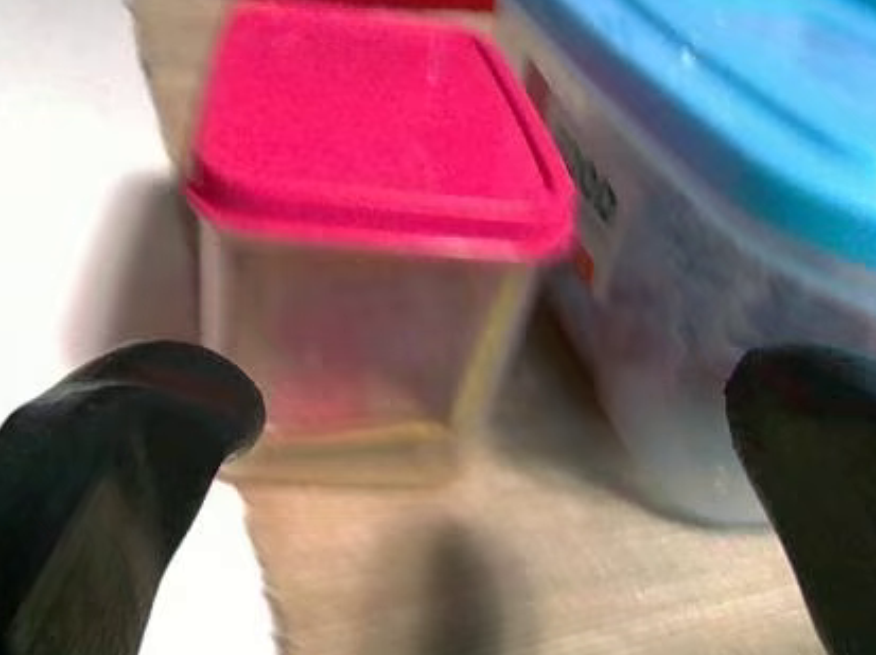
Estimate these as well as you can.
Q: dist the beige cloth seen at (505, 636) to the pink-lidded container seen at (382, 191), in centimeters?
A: roughly 8.1 cm
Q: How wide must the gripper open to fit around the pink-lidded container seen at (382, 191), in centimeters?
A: It's about 5.9 cm across.
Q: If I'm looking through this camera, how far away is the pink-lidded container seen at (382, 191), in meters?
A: Its depth is about 0.140 m.
